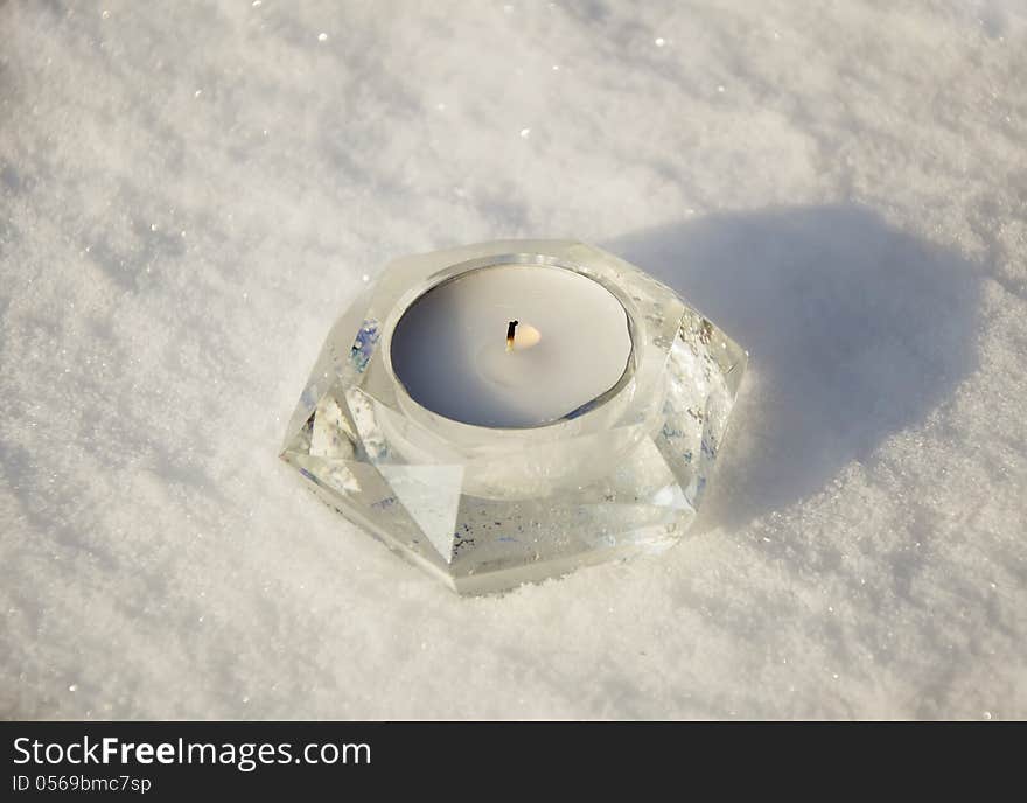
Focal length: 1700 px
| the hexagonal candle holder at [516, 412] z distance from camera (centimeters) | 26.1 |
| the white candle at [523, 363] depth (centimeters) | 26.7 |
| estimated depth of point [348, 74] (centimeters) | 35.4 |
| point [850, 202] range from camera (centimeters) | 33.0 |
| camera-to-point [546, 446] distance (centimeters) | 26.0 |
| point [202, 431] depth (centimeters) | 30.1 |
